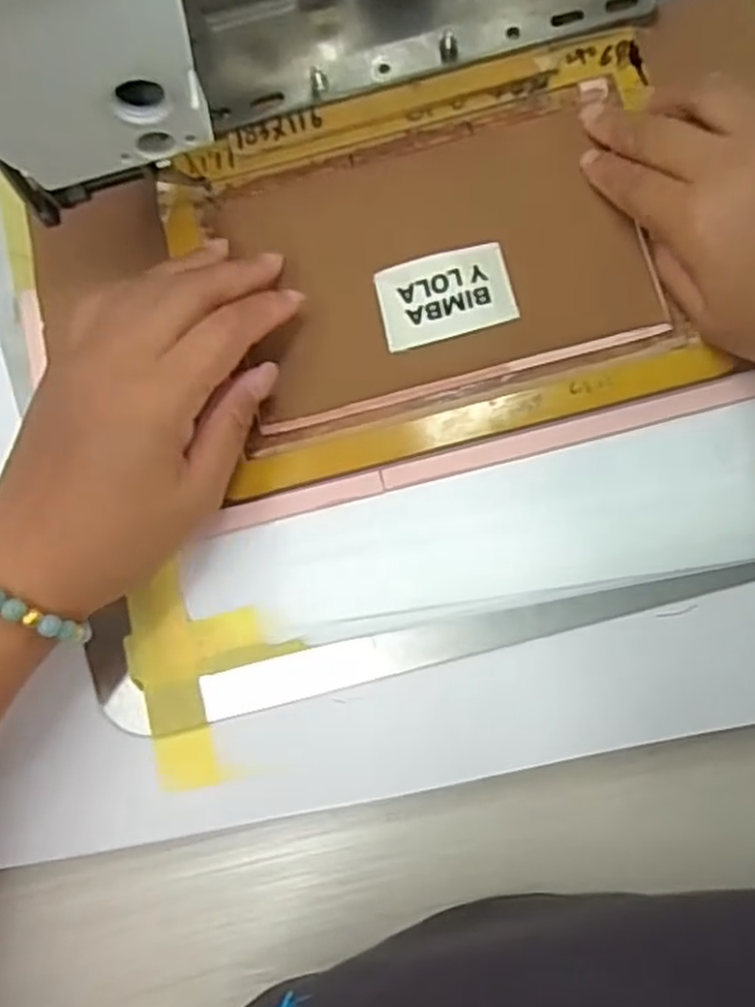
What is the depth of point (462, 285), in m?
0.329
